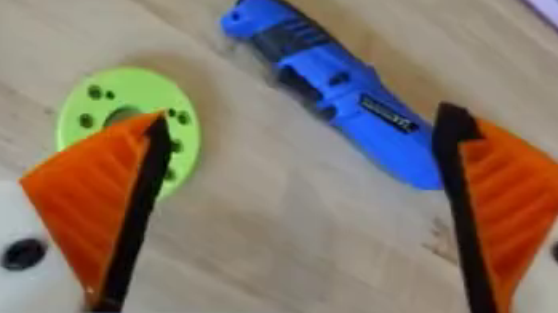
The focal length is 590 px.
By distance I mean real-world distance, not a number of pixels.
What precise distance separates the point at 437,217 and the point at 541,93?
16.7cm

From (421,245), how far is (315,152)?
113 mm

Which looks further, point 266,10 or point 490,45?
point 490,45

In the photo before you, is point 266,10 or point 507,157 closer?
point 507,157

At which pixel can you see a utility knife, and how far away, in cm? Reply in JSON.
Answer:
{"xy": [334, 82], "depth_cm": 40.7}

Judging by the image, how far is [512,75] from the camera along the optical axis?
520 mm

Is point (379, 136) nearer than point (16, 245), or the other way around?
point (16, 245)

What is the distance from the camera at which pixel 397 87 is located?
0.472 m

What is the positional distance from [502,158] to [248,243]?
273 millimetres

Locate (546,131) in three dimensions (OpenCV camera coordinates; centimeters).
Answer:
(24.1, -2.3, 52.7)

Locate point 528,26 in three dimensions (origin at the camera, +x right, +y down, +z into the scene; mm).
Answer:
(233, -122, 535)

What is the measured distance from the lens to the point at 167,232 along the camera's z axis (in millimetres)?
390

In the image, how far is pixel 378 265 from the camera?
0.447 meters

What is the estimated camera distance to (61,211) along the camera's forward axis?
13.7 cm

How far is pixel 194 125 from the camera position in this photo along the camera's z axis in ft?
1.263

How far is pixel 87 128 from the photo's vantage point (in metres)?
0.365

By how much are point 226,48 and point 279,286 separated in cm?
17.2

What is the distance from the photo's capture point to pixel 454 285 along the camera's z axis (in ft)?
1.542
